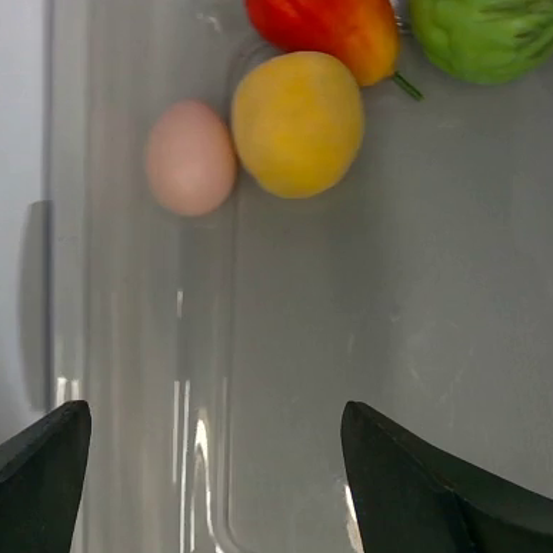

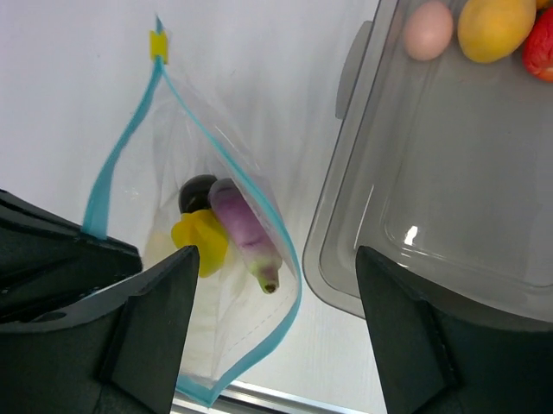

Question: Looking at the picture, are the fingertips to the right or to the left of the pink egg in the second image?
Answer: left

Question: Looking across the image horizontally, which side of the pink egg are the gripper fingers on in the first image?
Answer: right

